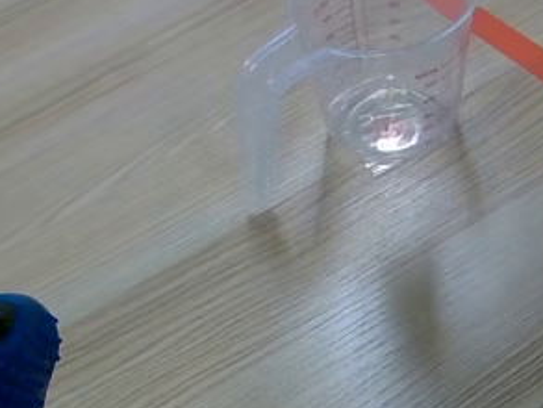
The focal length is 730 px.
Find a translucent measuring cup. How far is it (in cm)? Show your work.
Position in the image: (380, 54)
Endpoints: (239, 100), (470, 24)
Size in the image = √((470 − 239)² + (100 − 24)²) = 243 px
True size ≈ 11.3 cm
Depth = focal length × true size / size in the image = 730 × 11.3 / 243 = 33.9 cm
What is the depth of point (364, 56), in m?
0.326
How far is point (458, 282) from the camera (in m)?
0.347
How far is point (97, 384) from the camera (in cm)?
35.5
